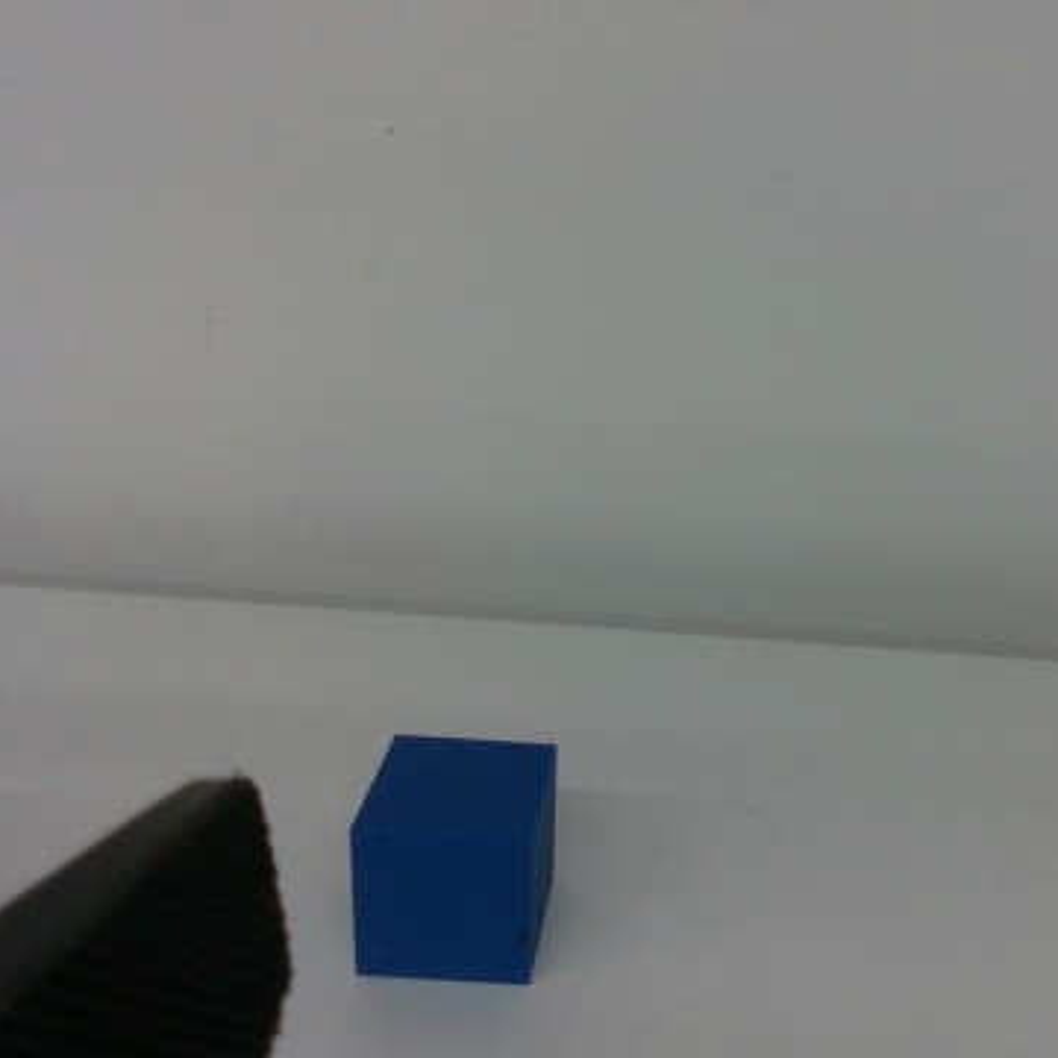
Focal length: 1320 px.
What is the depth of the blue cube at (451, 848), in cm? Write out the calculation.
Real size ≈ 7.0 cm
Edge pixels: (444, 980), (458, 740)
Size in the image = sqrt((458 - 444)^2 + (980 - 740)^2) = 240 px
Depth = focal length * real size / size in the image = 1320 * 7.0 / 240 = 38.5 cm
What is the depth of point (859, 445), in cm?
63.3
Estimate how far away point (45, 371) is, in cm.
61.7
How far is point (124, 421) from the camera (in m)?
0.63
